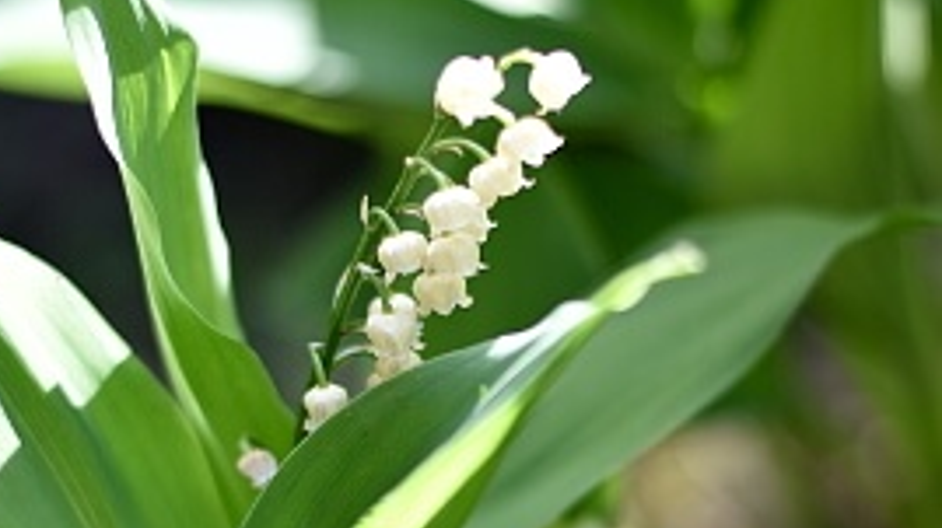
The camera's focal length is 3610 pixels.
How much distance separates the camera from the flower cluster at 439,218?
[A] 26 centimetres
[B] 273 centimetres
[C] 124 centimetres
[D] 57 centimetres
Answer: [D] 57 centimetres
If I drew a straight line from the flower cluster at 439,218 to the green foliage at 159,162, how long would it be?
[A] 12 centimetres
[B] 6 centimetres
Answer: [B] 6 centimetres
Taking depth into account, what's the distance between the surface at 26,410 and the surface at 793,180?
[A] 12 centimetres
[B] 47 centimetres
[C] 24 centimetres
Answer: [C] 24 centimetres
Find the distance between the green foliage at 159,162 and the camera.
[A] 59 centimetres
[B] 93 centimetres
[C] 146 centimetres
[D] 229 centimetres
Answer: [A] 59 centimetres
